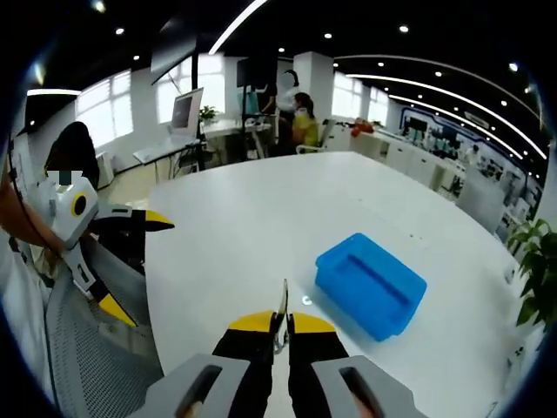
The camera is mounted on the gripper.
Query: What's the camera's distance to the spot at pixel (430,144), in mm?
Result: 3417 millimetres
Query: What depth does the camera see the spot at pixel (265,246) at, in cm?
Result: 36.2 centimetres
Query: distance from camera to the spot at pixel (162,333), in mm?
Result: 192 millimetres
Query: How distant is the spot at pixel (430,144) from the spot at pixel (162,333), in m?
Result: 5.779 metres
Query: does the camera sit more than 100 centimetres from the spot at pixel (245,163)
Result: no
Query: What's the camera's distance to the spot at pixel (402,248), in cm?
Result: 36.6 centimetres
